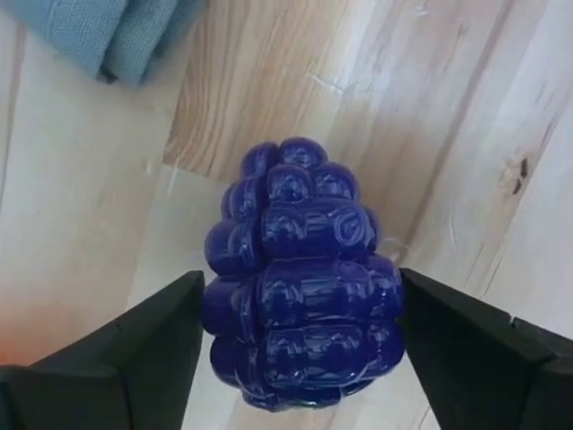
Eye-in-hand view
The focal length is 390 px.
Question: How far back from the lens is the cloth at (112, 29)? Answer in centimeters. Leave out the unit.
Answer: 8.6

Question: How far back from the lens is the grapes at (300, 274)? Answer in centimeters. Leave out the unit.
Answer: 7.9

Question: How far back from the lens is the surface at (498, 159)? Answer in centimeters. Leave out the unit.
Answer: 11.7

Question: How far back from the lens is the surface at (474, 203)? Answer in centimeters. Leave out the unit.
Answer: 12.0

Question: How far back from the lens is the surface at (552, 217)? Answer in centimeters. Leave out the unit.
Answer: 12.2

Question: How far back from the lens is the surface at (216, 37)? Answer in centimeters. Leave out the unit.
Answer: 10.4

